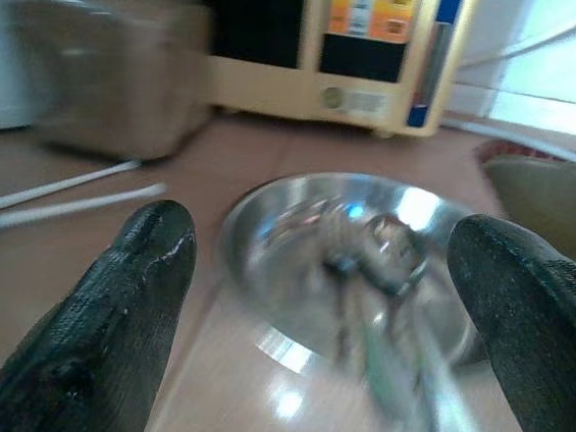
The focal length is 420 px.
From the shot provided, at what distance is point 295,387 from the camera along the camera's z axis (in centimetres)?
18.2

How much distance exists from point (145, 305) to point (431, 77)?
13.53 inches

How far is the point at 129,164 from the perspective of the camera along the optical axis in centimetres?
31.0

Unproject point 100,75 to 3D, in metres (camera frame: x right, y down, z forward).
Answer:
(-0.124, -0.093, 0.274)

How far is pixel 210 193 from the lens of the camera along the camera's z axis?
300mm

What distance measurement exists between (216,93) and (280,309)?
24.1cm

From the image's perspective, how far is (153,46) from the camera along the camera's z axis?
267 millimetres

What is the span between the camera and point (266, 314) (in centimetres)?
21.2

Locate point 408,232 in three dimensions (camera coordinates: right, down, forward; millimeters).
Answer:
(78, 11, 265)

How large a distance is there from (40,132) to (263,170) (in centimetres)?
17.0

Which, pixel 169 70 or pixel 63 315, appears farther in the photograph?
pixel 169 70

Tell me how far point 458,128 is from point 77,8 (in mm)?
392

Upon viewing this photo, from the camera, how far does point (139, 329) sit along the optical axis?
0.231 ft

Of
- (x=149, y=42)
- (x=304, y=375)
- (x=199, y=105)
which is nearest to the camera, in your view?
(x=304, y=375)

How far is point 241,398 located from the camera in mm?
175

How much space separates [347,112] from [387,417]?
0.270m

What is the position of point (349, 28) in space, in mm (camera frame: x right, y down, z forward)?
(50, -155, 334)

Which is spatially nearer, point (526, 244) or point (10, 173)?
point (526, 244)

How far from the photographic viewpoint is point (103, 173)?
0.297m

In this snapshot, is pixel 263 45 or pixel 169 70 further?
pixel 263 45

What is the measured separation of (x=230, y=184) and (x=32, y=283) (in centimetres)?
14.5

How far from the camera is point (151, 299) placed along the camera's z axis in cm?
7.5

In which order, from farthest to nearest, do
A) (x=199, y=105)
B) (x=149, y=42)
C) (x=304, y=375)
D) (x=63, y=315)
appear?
(x=199, y=105), (x=149, y=42), (x=304, y=375), (x=63, y=315)
